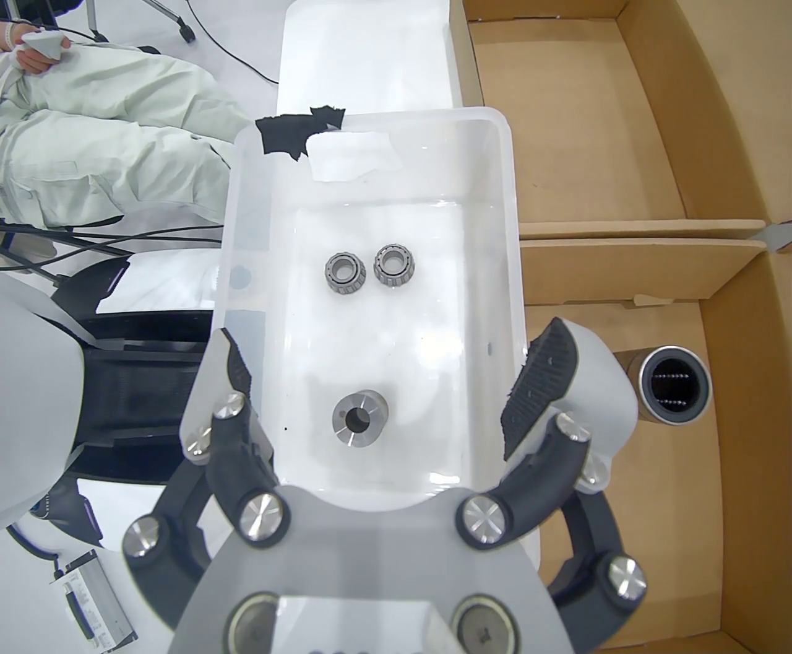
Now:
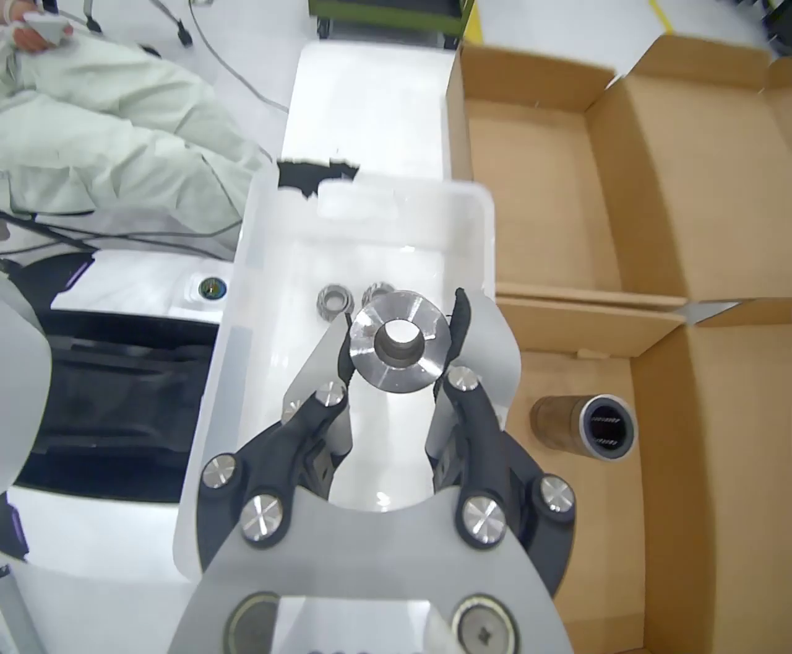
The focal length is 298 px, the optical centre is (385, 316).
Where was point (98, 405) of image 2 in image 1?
[151, 398]
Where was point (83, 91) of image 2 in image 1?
[90, 101]
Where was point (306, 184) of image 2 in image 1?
[293, 145]
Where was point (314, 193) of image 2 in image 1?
[304, 154]
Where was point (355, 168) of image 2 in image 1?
[340, 111]
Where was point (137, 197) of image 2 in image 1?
[156, 196]
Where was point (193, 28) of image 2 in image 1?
[194, 23]
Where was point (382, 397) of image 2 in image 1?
[405, 369]
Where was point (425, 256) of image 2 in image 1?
[439, 208]
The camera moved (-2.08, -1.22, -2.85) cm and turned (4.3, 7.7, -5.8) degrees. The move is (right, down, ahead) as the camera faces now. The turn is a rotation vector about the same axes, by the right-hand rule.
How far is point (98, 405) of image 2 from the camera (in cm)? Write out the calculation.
In image 1: (151, 398)
Lens distortion: too large to triangulate
Depth by eye ≈ 49.9 cm
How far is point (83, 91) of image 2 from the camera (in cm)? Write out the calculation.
In image 1: (90, 101)
Lens distortion: too large to triangulate
Depth by eye ≈ 47.6 cm
